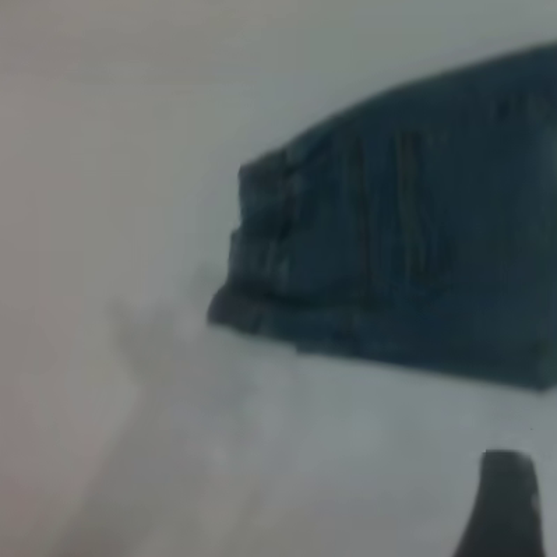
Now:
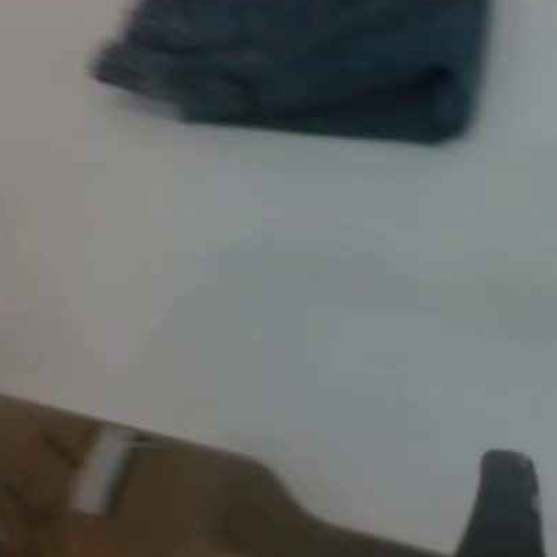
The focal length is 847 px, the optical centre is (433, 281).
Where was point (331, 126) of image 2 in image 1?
[440, 377]
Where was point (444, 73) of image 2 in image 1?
[548, 335]
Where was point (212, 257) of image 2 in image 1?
[340, 519]
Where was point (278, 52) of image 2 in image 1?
[383, 300]
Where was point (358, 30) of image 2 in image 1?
[458, 281]
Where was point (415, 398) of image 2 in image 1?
out of view
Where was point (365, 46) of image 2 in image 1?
[466, 300]
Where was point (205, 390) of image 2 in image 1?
out of view
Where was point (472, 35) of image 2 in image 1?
out of view
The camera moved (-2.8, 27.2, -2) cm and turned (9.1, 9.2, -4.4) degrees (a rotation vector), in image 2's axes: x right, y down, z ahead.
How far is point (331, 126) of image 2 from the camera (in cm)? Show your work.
Match in image 1: (440, 377)
Lens distortion: small
Corrected for the turn = (440, 377) rotated by (-9.1, -9.2, 4.4) degrees = (288, 514)
Shift in y = 514 - 126 = 388 px
Pixels from centre = 514 - 281 = 233 px
Depth = (focal length * move down - pixels from centre * move ahead) / shift = (847 * 27.2 - 233 * (-2)) / 388 = (23038.4 - (-466)) / 388 = 23504.4 / 388 = 60.6 cm
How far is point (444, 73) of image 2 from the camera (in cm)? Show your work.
Match in image 1: (548, 335)
Lens distortion: small
Corrected for the turn = (548, 335) rotated by (-9.1, -9.2, 4.4) degrees = (402, 475)
Shift in y = 475 - 73 = 402 px
Pixels from centre = 475 - 281 = 194 px
Depth = (focal length * move down - pixels from centre * move ahead) / shift = (847 * 27.2 - 194 * (-2)) / 402 = (23038.4 - (-388)) / 402 = 23426.4 / 402 = 58.3 cm
